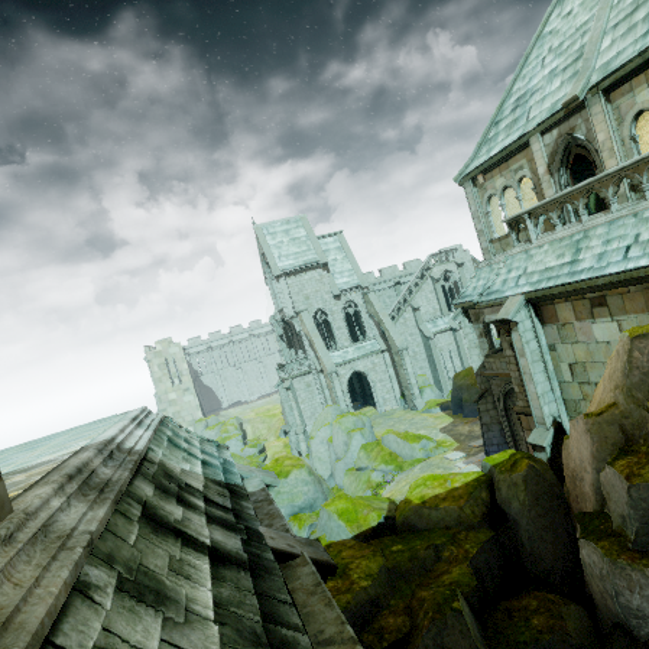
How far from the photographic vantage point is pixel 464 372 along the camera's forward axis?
1457 inches

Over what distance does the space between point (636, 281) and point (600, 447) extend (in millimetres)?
4452

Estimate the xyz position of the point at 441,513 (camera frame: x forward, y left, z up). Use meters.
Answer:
(11.91, -3.04, -4.95)

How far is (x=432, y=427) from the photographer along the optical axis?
34.9 meters

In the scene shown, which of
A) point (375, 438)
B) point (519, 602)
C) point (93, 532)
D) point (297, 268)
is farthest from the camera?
point (297, 268)

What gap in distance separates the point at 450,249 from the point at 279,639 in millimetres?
49963

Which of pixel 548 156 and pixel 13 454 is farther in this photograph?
pixel 548 156

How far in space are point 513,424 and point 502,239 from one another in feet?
28.4

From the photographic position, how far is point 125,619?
2.28 m

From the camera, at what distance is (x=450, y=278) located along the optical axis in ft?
174

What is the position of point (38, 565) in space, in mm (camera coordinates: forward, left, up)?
(2249, 1433, -1211)

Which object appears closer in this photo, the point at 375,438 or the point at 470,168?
the point at 470,168

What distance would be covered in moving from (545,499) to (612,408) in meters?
2.98

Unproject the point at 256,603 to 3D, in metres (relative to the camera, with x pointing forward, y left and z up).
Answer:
(3.41, 0.51, -2.11)

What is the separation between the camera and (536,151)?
1737cm

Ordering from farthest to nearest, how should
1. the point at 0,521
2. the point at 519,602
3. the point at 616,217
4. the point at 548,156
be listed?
1. the point at 548,156
2. the point at 616,217
3. the point at 519,602
4. the point at 0,521

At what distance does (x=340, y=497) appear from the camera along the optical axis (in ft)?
44.9

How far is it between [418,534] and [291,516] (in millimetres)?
5000

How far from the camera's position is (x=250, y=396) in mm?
77662

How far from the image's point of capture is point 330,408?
127 feet

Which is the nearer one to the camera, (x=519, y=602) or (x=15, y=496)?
(x=15, y=496)

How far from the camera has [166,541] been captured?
140 inches

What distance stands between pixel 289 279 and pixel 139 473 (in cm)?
4009
